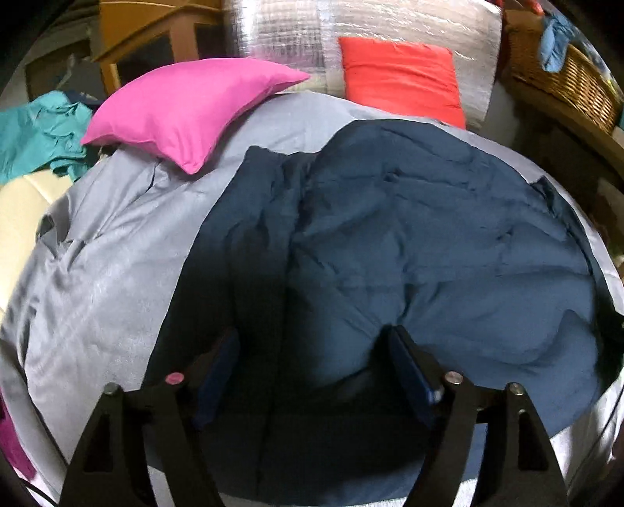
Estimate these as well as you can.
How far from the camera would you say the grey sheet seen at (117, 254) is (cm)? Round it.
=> Close to 23 centimetres.
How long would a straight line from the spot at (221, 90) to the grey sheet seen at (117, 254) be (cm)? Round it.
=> About 28 centimetres.
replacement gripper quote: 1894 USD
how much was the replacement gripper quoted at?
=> The replacement gripper was quoted at 1894 USD.
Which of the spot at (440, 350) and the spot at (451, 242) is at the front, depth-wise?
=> The nearer one is the spot at (440, 350).
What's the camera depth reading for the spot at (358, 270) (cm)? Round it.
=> Maybe 12 centimetres.
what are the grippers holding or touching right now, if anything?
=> the dark blue fabric
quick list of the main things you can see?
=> cushions, dark blue fabric, grey sheet, wicker basket, grippers
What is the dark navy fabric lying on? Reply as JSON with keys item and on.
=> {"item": "dark navy fabric", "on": "grey sheet"}
